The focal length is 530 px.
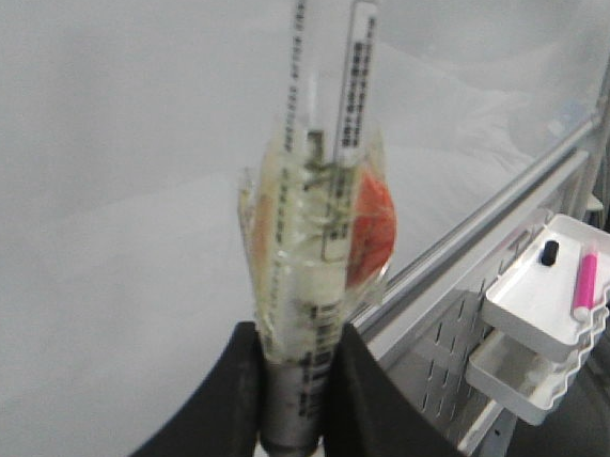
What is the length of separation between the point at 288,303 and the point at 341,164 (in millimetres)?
31

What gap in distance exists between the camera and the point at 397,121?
0.270 meters

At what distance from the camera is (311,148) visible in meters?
0.096

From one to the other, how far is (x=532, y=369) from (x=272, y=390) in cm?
49.7

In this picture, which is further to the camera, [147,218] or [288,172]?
[147,218]

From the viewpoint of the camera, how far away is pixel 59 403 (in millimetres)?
178

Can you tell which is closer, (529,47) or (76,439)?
(76,439)

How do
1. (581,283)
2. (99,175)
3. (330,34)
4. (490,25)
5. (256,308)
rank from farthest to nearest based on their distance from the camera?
(581,283), (490,25), (99,175), (256,308), (330,34)

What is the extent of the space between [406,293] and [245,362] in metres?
0.260

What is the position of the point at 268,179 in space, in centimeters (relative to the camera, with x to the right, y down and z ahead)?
(-0.7, -1.0, 10.5)

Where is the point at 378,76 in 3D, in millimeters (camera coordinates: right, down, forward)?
(34, -71, 244)

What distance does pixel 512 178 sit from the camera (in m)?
0.451

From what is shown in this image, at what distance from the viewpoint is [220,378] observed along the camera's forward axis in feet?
0.288

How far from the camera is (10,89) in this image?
13.0 cm

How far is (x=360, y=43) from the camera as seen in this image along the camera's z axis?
90mm

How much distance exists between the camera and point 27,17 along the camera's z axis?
127 millimetres

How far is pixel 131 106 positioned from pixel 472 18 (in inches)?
8.51

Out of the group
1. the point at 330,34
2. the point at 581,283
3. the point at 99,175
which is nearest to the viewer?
the point at 330,34

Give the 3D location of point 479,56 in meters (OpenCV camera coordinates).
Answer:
(0.105, -0.104, 0.318)

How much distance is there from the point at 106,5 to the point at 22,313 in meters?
0.091

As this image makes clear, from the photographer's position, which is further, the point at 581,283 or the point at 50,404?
the point at 581,283

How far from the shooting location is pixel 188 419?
0.076 metres

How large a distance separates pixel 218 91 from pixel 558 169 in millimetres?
464
